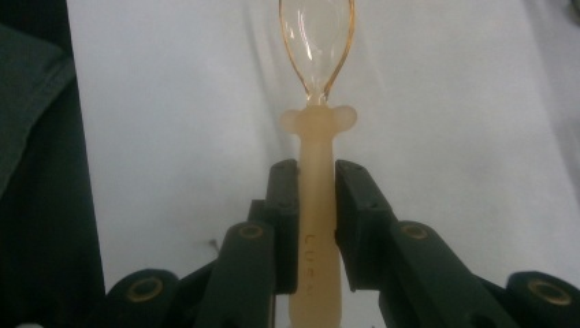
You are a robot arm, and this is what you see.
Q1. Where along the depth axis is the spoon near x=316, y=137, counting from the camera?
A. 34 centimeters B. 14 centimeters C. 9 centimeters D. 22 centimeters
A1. C

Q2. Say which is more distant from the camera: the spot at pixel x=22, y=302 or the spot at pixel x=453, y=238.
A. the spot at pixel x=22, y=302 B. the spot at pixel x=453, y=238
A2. A

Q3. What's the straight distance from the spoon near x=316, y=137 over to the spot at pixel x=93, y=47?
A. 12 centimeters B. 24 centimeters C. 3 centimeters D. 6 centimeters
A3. A

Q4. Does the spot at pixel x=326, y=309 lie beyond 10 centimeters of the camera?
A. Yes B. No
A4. B

